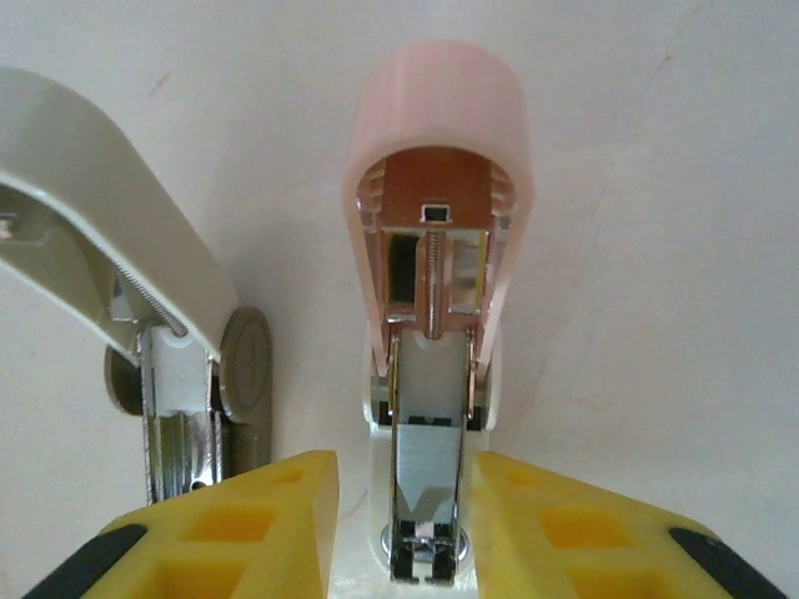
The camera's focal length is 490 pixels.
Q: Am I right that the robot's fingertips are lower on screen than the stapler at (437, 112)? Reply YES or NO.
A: YES.
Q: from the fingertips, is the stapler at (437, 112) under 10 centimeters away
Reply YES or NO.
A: YES.
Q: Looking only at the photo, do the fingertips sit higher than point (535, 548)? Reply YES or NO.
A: YES.
